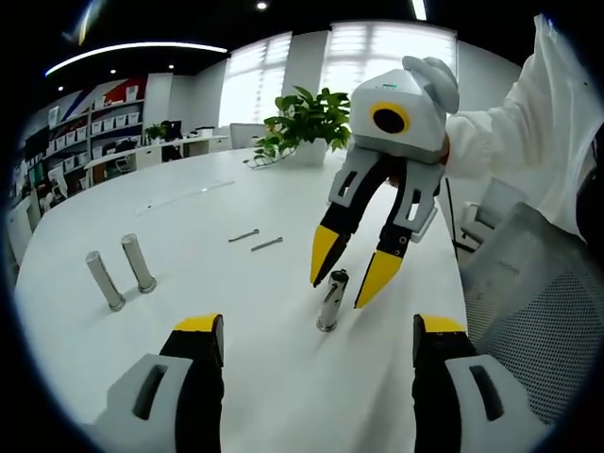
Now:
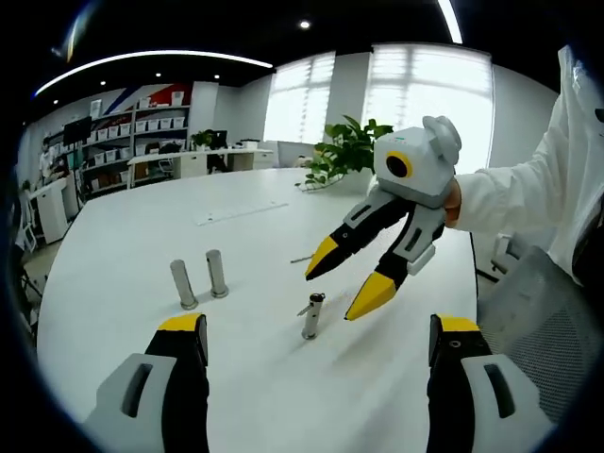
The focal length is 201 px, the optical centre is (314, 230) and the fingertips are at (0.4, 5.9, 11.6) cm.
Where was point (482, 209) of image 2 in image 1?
[469, 154]
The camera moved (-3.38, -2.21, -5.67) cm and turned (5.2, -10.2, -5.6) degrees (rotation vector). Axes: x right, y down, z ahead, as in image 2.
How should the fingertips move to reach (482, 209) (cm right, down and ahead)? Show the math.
Same point in image 1: (469, 154)
Lens distortion: too large to triangulate
Depth by eye ≈ 17.4 cm
Right of the camera ≈ 19.9 cm
Down from the camera ≈ -2.6 cm
From the fingertips = (right, down, depth) - fingertips = (19.9, -2.6, 17.4) - (0.4, 5.9, 11.6) = (19.5, -8.5, 5.8) cm
Would closing now pinch that exact spot? no
